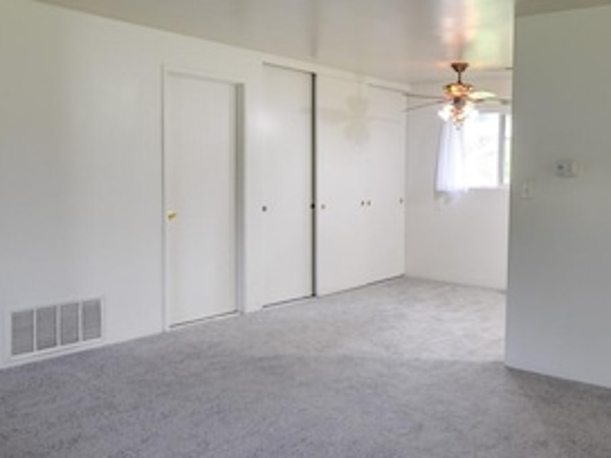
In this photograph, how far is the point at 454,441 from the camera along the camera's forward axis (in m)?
3.10

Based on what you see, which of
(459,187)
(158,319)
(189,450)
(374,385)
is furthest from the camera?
(459,187)

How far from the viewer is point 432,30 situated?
441 centimetres

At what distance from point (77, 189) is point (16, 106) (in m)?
0.68

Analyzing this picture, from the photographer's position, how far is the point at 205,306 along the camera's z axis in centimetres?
570

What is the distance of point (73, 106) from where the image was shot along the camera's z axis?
458 cm

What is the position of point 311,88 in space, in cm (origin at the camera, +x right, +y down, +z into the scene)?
(9, -146, 639)

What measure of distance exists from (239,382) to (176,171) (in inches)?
80.0

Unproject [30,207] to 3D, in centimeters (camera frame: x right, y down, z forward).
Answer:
(-179, -15, 442)

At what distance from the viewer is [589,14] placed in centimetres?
362

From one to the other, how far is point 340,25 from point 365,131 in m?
2.64

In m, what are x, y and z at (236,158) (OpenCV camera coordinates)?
(-0.59, -0.66, 5.81)

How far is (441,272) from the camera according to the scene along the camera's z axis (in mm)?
7307

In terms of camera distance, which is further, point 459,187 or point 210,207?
point 459,187

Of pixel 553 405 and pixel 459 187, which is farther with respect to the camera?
pixel 459 187

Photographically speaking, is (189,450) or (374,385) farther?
(374,385)

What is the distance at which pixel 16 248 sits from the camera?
4.37 metres

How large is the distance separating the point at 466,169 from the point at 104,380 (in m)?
4.51

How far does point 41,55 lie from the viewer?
173 inches

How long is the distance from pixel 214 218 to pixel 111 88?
4.82 ft

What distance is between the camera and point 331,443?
314 cm

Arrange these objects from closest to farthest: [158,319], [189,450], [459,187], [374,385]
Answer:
[189,450] < [374,385] < [158,319] < [459,187]

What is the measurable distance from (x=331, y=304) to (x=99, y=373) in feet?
8.28
